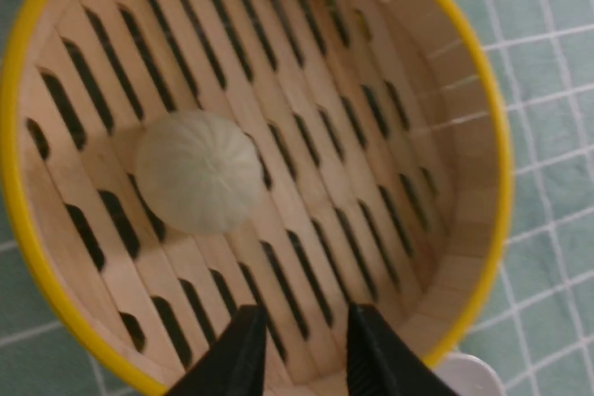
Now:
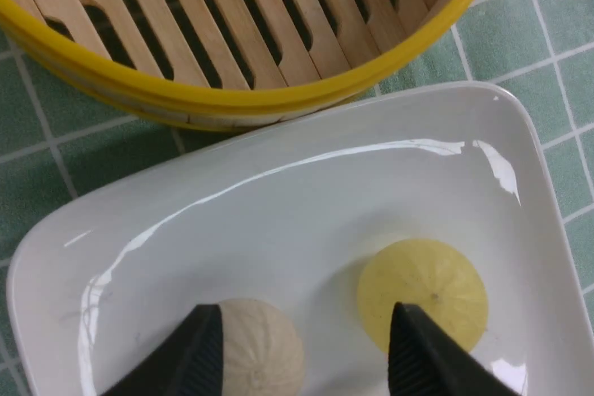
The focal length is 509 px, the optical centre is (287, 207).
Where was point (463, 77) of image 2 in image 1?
hidden
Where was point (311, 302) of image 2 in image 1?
out of view
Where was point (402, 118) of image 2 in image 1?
hidden
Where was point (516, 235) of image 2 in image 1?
out of view
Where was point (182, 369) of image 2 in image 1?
on the gripper
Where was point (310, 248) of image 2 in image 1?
out of view
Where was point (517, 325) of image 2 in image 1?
out of view
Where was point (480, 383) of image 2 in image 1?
on the gripper
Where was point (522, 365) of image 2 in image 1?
out of view
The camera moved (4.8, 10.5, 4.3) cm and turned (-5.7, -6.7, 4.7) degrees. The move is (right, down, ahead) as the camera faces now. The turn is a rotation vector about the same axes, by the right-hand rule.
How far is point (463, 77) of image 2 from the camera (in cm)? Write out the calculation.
Same point in image 1: hidden, so can't triangulate
Depth ≈ 27.7 cm
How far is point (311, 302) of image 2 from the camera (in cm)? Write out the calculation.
Same point in image 1: out of view, so can't triangulate
Depth ≈ 23.6 cm
